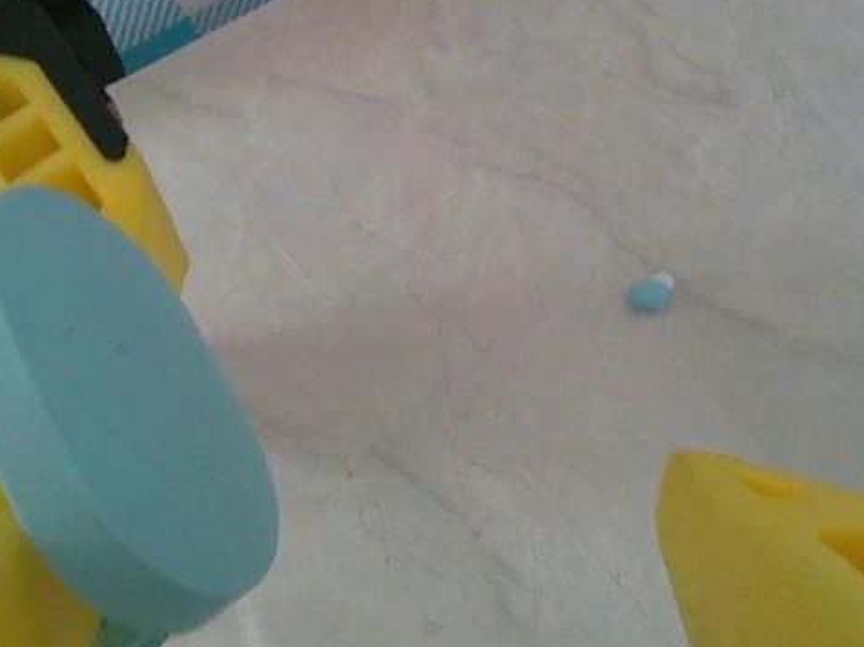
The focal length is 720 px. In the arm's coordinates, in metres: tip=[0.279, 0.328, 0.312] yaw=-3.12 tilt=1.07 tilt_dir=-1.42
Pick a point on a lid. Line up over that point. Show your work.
Lid: pixel (102, 403)
Spot straight below the gripper: (541, 644)
Error right in the image ≈ -0.024 m
Error up in the image ≈ 0.004 m
Image right, in the arm's axes = (cos(yaw), sin(yaw)) = (cos(-3.12), sin(-3.12)) = (-1.000, -0.022)
Image up, in the arm's axes = (-sin(yaw), cos(yaw)) = (0.022, -1.000)
Move = error right · image right + error up · image up = -0.024 · (-1.000, -0.022) + 0.004 · (0.022, -1.000) = (0.024, -0.003) m
New position = tip + move = (0.279, 0.328) + (0.024, -0.003) = (0.303, 0.325) m
Distance to move = √(0.024² + (-0.003)²) = 0.024 m
Lined up to begin with (within 0.02 m)? 0.024 ≥ 0.02, so no
